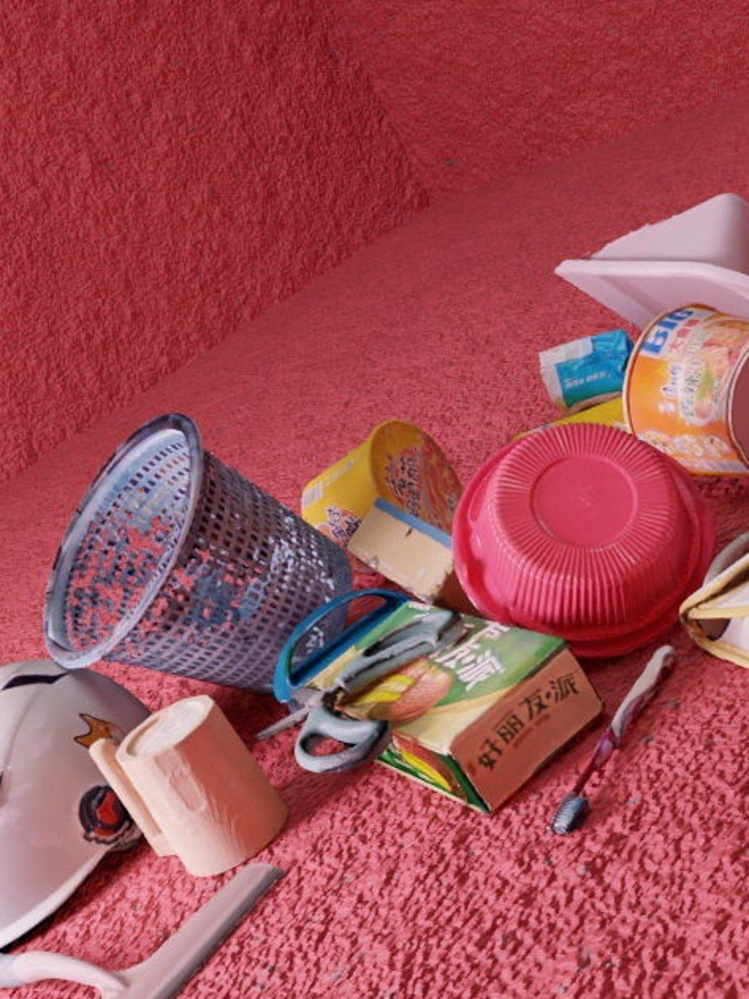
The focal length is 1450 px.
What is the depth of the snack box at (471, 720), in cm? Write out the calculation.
Edges: (384, 616), (530, 777)
Physical size across the line of sight ≈ 15.5 cm
Size in the image = sqrt((530 - 384)^2 + (777 - 616)^2) = 217 px
Distance from the camera = focal length * physical size / size in the image = 1450 * 15.5 / 217 = 103.6 cm
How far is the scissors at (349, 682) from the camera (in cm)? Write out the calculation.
Edges: (443, 609), (308, 771)
Physical size across the line of sight ≈ 14.5 cm
Size in the image = sqrt((443 - 308)^2 + (771 - 609)^2) = 211 px
Distance from the camera = focal length * physical size / size in the image = 1450 * 14.5 / 211 = 99.6 cm
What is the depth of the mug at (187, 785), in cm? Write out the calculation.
Edges: (146, 718), (245, 862)
Physical size across the line of sight ≈ 12.7 cm
Size in the image = sqrt((245 - 146)^2 + (862 - 718)^2) = 175 px
Distance from the camera = focal length * physical size / size in the image = 1450 * 12.7 / 175 = 105.2 cm
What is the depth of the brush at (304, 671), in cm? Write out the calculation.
Edges: (277, 701), (393, 589)
Physical size across the line of sight ≈ 13.4 cm
Size in the image = sqrt((393 - 277)^2 + (701 - 589)^2) = 161 px
Distance from the camera = focal length * physical size / size in the image = 1450 * 13.4 / 161 = 120.7 cm
